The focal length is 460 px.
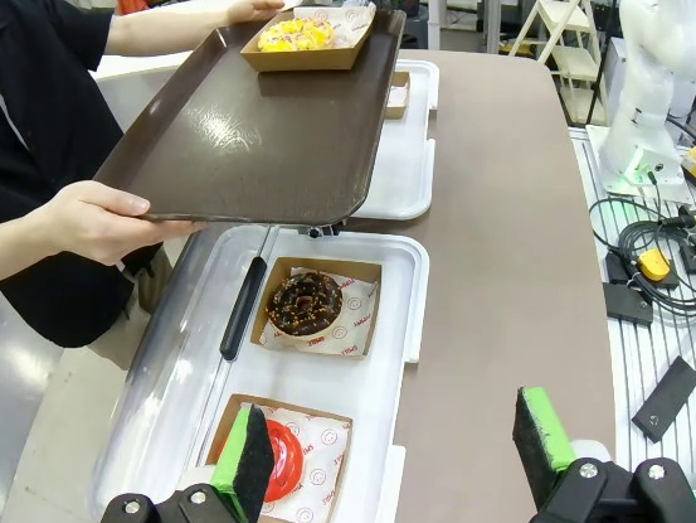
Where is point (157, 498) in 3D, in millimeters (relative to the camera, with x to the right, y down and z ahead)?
(-216, 266, 437)

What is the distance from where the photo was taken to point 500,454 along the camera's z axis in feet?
1.473

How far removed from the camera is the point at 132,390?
19.57 inches

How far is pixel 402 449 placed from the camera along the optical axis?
1.447 ft

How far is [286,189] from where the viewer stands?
0.390m

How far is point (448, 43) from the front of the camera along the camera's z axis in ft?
8.655

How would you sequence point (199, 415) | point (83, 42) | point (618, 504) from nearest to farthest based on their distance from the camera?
point (618, 504) → point (199, 415) → point (83, 42)

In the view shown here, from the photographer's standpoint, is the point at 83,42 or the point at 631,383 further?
the point at 631,383

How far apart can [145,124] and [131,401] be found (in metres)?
0.326

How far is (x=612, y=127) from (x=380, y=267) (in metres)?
0.662

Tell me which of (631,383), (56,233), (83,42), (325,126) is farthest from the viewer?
(631,383)

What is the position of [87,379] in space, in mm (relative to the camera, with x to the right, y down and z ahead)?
(-995, 446, 1507)

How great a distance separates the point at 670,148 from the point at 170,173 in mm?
947

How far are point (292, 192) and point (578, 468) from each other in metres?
0.330

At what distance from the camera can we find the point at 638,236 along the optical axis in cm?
76.3

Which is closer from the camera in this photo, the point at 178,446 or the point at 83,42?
the point at 178,446

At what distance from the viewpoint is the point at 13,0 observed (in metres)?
0.424

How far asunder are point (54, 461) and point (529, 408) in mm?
1763

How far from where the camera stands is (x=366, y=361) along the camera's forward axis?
0.520 meters

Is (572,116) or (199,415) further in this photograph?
(572,116)

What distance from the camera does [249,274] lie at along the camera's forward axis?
0.576 meters

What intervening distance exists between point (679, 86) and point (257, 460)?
2380mm

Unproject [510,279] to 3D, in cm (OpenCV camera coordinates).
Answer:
(21.7, 2.3, 58.4)
